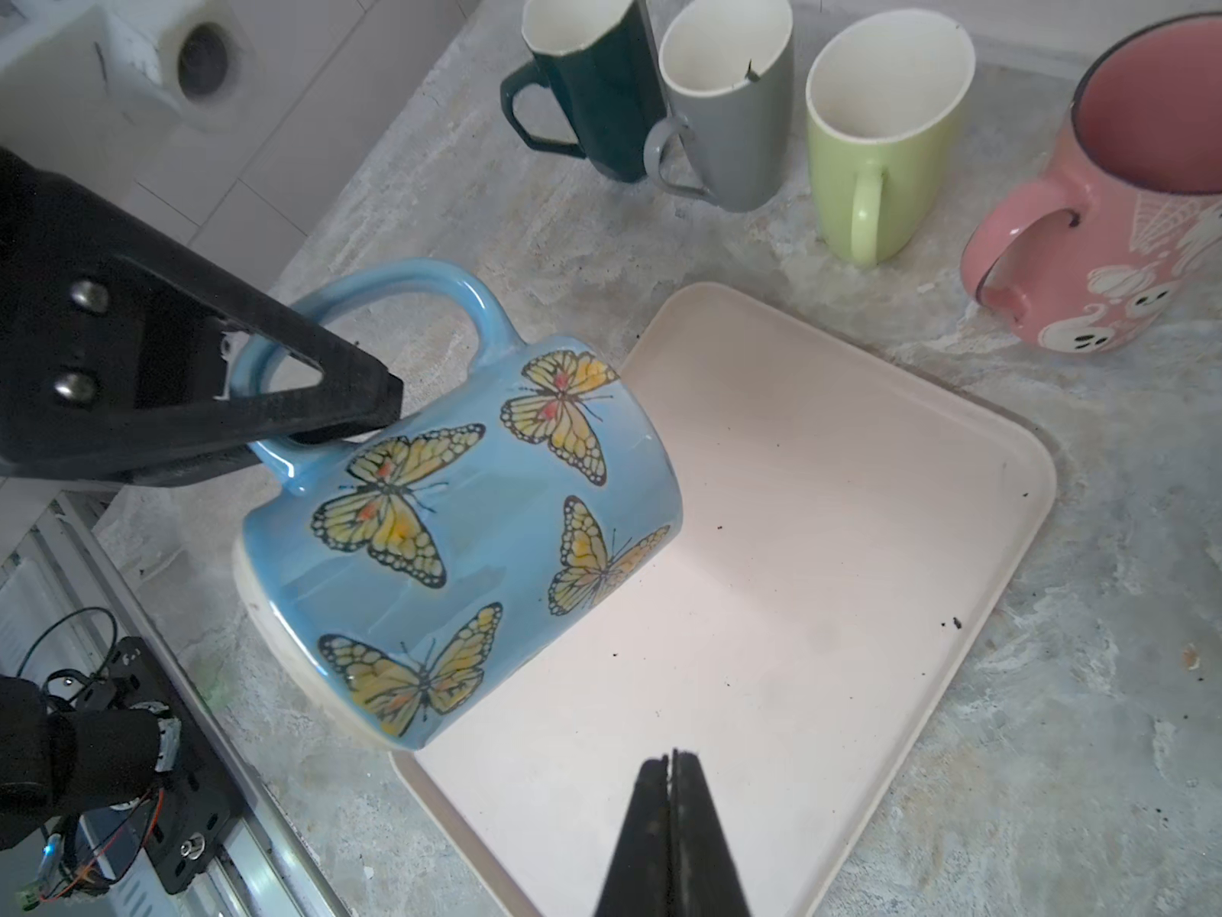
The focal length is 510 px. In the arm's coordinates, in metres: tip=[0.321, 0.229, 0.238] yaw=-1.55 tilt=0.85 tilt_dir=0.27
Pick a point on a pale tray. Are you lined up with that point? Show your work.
Pale tray: pixel (779, 651)
Going straight down, the gripper lands at: (766, 724)
Error right in the image ~ 0.010 m
Error up in the image ~ 0.037 m
Image right, in the arm's axes = (cos(yaw), sin(yaw)) = (cos(-1.55), sin(-1.55)) = (0.021, -1.000)
Image up, in the arm's axes = (-sin(yaw), cos(yaw)) = (1.000, 0.021)
Move = error right * image right + error up * image up = 0.010 * (0.021, -1.000) + 0.037 * (1.000, 0.021) = (0.037, -0.009) m
Goal = tip + move = (0.321, 0.229) + (0.037, -0.009) = (0.358, 0.220) m
Distance to move = sqrt(0.037**2 + (-0.009)**2) = 0.038 m
Lined up (within 0.02 m)? 0.038 >= 0.02, so no
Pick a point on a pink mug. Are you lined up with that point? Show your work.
Pink mug: pixel (1207, 106)
Going straight down, the gripper lands at: (766, 724)
Error right in the image ~ 0.219 m
Error up in the image ~ 0.244 m
Image right, in the arm's axes = (cos(yaw), sin(yaw)) = (cos(-1.55), sin(-1.55)) = (0.021, -1.000)
Image up, in the arm's axes = (-sin(yaw), cos(yaw)) = (1.000, 0.021)
Move = error right * image right + error up * image up = 0.219 * (0.021, -1.000) + 0.244 * (1.000, 0.021) = (0.249, -0.214) m
Goal = tip + move = (0.321, 0.229) + (0.249, -0.214) = (0.570, 0.015) m
Distance to move = sqrt(0.249**2 + (-0.214)**2) = 0.328 m
Lined up (within 0.02 m)? 0.328 >= 0.02, so no
